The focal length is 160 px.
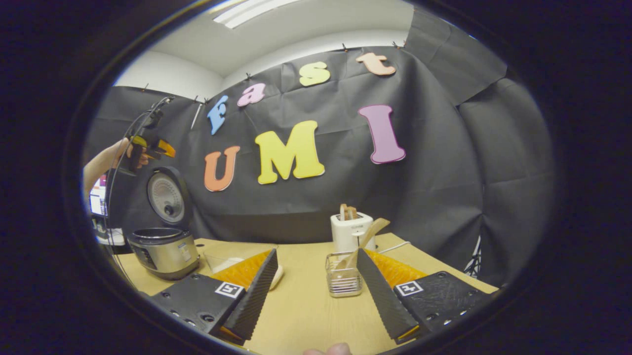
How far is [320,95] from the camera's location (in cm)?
75.6

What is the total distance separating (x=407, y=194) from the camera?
643 mm

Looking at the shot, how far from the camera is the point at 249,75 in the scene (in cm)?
95.0

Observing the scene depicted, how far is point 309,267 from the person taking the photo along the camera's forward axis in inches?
18.93

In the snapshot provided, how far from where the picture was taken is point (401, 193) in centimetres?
65.4

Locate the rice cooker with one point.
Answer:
(165, 246)

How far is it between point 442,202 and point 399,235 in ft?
0.90

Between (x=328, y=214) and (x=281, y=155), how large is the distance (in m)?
0.41

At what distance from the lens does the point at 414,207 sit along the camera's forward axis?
0.63 meters

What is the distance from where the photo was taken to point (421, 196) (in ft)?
2.00

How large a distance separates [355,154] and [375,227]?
45.7cm

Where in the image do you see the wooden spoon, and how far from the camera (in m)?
(368, 237), 0.338 m

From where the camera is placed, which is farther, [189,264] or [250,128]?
[250,128]

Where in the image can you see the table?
(306, 315)

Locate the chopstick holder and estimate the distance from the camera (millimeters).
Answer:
(342, 281), 289 millimeters

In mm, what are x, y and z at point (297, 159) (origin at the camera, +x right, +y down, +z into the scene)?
(-77, -180, 772)

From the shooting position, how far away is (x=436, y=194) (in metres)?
0.57

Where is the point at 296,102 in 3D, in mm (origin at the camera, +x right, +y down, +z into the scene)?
(-97, -581, 796)

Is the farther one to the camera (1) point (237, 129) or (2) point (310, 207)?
(1) point (237, 129)

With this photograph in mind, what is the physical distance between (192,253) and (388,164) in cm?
85.9

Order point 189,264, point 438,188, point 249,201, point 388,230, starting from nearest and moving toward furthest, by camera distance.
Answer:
point 189,264 < point 438,188 < point 388,230 < point 249,201
